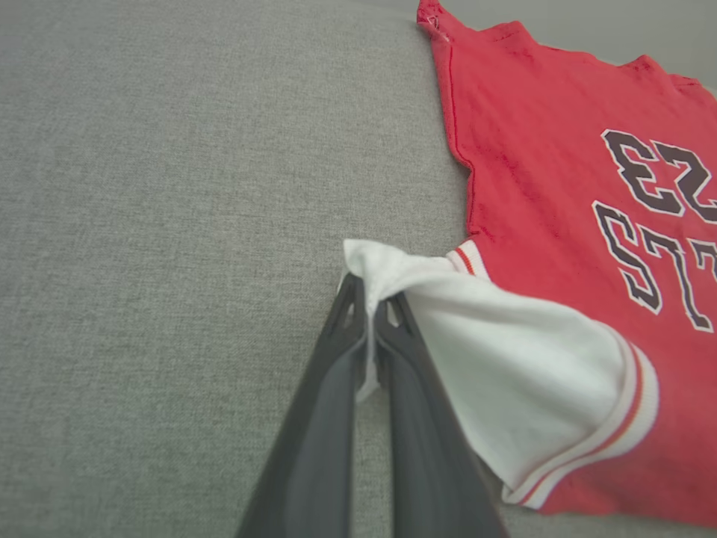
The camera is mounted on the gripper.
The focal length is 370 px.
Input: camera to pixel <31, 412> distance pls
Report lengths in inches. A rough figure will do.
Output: ~5 in
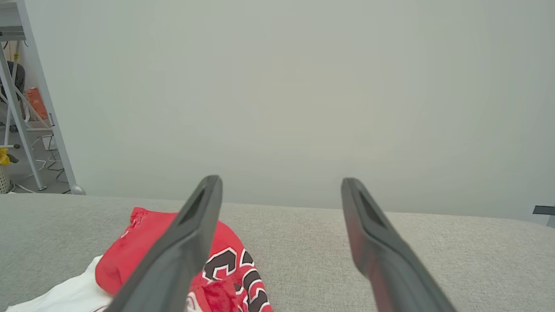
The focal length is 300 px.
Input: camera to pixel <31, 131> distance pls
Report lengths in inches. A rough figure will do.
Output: ~92 in
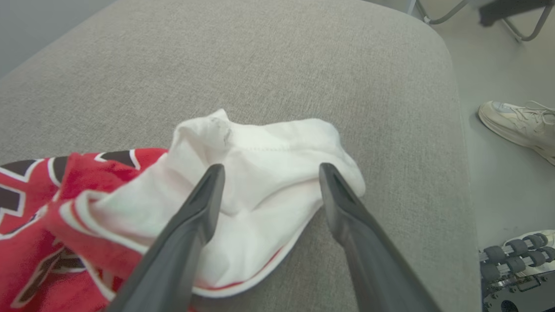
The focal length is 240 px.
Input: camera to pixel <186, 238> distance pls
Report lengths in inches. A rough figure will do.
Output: ~3 in
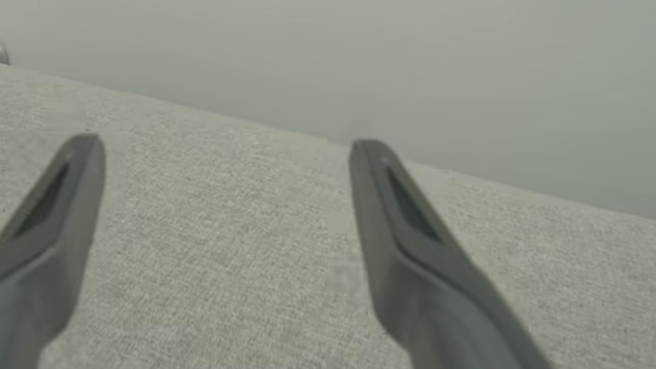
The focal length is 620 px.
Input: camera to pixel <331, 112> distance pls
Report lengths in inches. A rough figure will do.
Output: ~23 in
